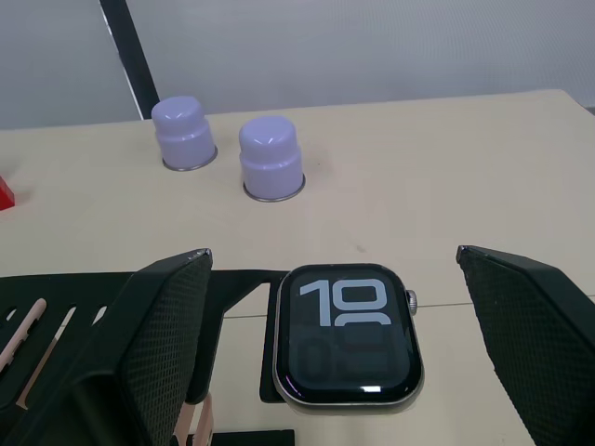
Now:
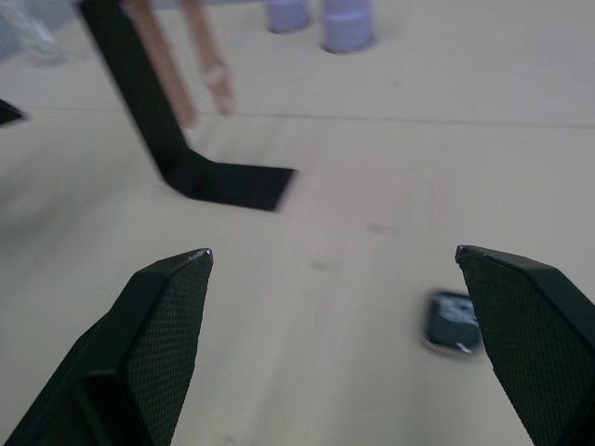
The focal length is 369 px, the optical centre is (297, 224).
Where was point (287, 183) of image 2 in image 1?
out of view
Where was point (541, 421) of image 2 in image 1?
on the gripper
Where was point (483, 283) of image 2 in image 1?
on the gripper
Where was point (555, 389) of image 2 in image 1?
on the gripper
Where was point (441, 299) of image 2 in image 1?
out of view
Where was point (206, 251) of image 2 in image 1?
on the gripper
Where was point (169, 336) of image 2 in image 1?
on the gripper
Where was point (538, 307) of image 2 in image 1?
on the gripper
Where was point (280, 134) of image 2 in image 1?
[237, 352]
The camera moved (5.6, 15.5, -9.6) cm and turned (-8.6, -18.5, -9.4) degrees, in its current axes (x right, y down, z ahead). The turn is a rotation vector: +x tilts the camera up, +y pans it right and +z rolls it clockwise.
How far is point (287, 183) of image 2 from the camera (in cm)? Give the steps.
Match in image 1: out of view, so can't triangulate
Estimated depth ~ 34.1 cm
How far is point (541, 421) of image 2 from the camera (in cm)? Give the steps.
Match in image 1: it moves with the camera, so can't triangulate
Estimated depth ~ 6.9 cm
